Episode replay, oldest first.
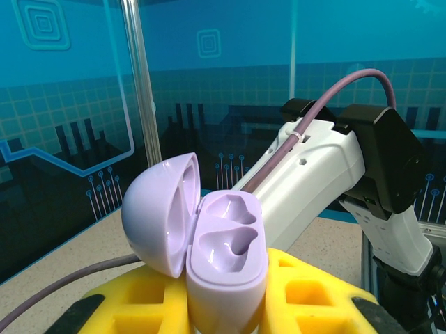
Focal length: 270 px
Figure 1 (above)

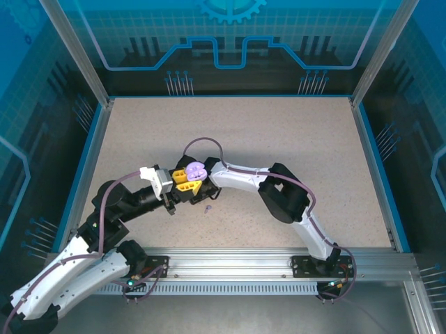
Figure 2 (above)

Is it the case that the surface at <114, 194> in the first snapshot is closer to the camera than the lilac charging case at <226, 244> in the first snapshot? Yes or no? No
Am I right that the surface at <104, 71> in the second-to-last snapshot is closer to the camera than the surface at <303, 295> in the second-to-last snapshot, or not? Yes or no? No
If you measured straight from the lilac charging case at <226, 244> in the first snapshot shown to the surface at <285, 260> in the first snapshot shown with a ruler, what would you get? 2 centimetres
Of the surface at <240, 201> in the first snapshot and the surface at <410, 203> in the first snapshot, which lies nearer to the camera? The surface at <240, 201> in the first snapshot
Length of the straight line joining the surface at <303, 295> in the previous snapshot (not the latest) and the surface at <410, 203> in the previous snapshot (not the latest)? 23 centimetres
